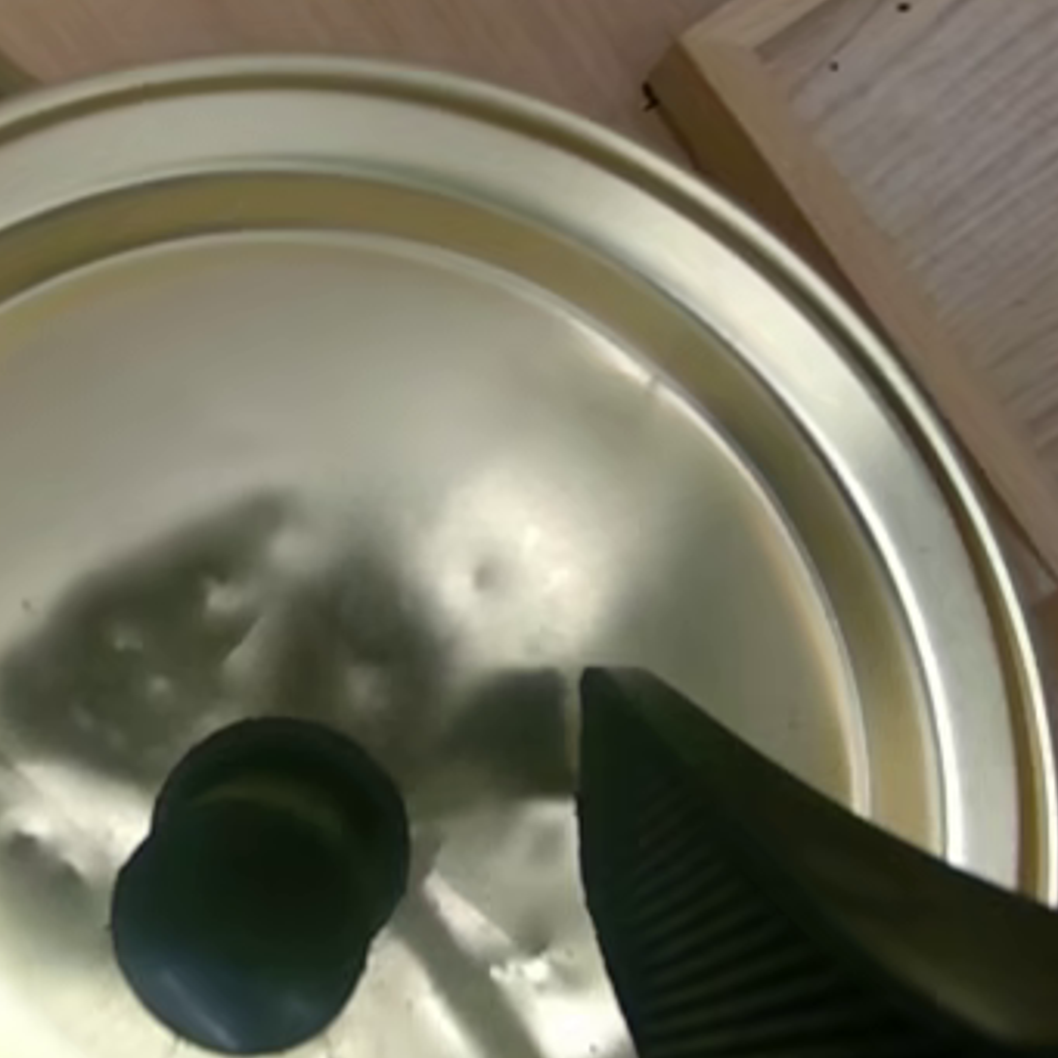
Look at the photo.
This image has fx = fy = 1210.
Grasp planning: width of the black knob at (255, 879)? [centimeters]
Roughly 2 centimeters
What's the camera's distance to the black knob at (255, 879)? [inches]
Roughly 4 inches
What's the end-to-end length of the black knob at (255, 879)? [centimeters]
Roughly 3 centimeters
